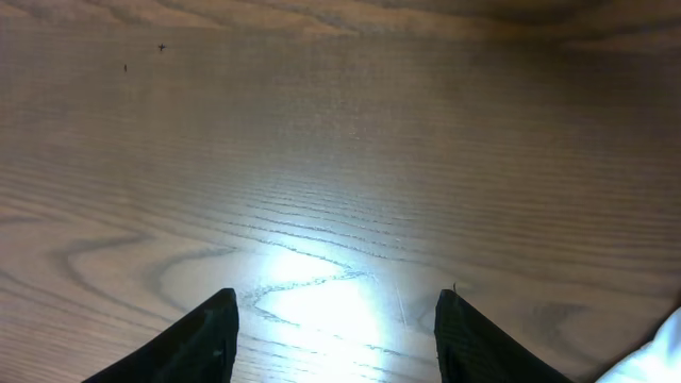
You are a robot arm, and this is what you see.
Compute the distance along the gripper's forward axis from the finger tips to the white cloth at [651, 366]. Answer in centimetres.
10.0
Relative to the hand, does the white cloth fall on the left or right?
right
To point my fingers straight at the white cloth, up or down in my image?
down
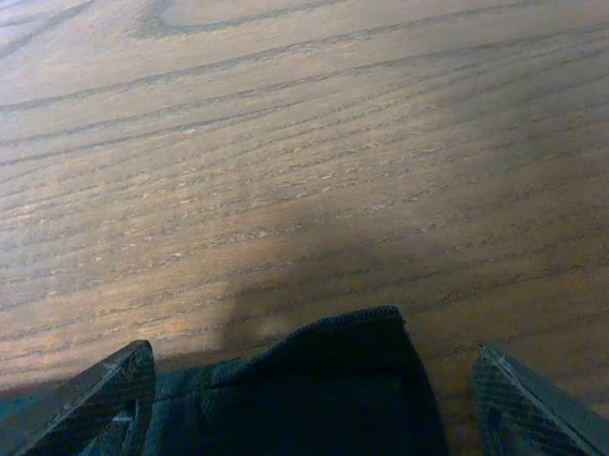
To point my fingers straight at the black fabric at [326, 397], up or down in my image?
down
